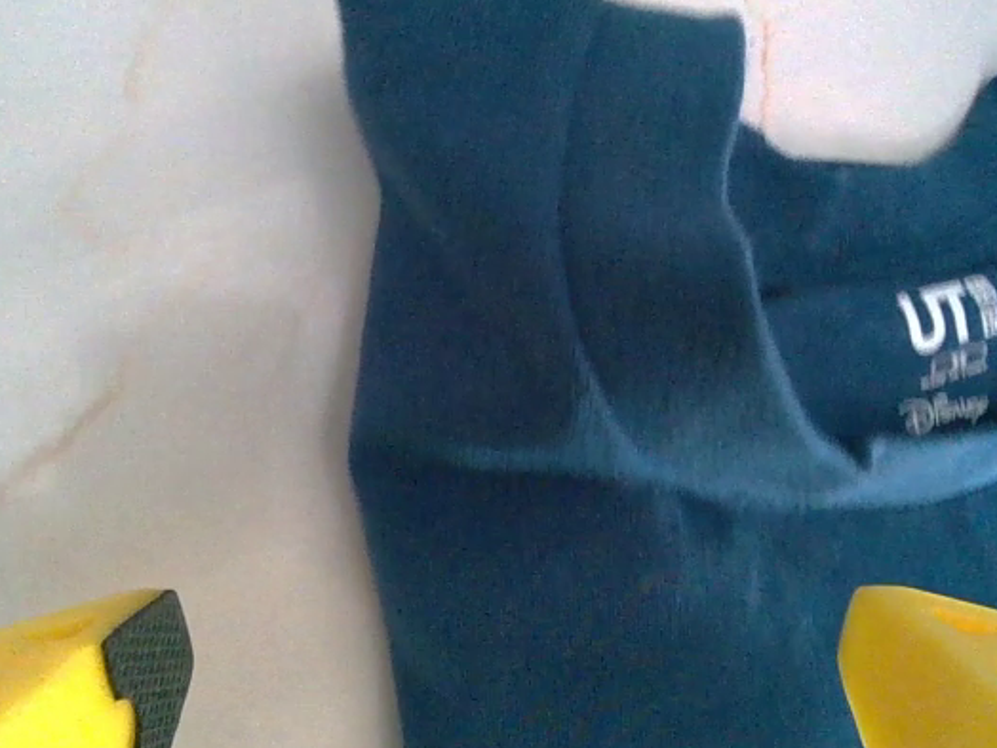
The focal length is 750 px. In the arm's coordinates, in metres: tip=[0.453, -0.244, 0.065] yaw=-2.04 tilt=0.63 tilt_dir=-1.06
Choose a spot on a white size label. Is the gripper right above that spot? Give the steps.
White size label: pixel (950, 320)
Spot straight below the gripper: (450, 580)
Error right in the image ≈ 0.093 m
Error up in the image ≈ 0.042 m
Image right, in the arm's axes = (cos(yaw), sin(yaw)) = (cos(-2.04), sin(-2.04)) = (-0.452, -0.892)
Image up, in the arm's axes = (-sin(yaw), cos(yaw)) = (0.892, -0.452)
Move = error right × image right + error up × image up = 0.093 × (-0.452, -0.892) + 0.042 × (0.892, -0.452) = (-0.005, -0.102) m
New position = tip + move = (0.453, -0.244) + (-0.005, -0.102) = (0.448, -0.346) m
Distance to move = √((-0.005)² + (-0.102)²) = 0.102 m
Lined up (within 0.02 m)? 0.102 ≥ 0.02, so no
